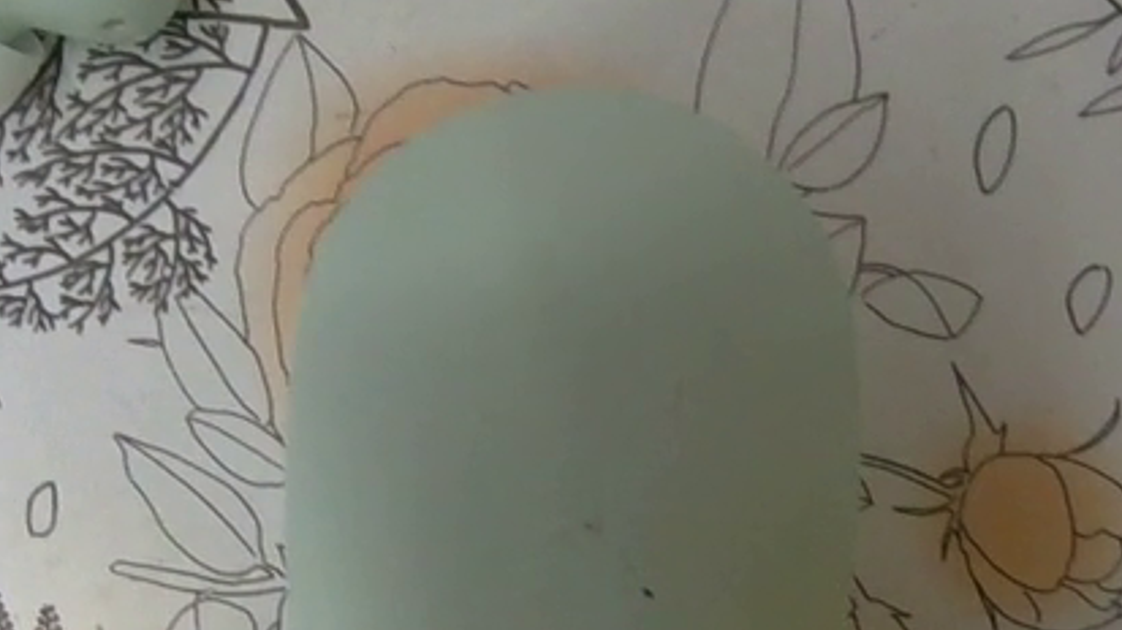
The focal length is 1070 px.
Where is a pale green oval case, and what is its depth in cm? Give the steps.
Position in the image: (574, 400)
Edge pixels: (290, 489), (855, 504)
Size in pixels = sqrt((855 - 290)**2 + (504 - 489)**2) = 565 px
Real size ~ 4.1 cm
Depth = focal length * real size / size in pixels = 1070 * 4.1 / 565 = 7.8 cm
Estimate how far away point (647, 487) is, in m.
0.074
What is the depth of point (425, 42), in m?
0.095
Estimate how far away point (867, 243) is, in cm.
9.4
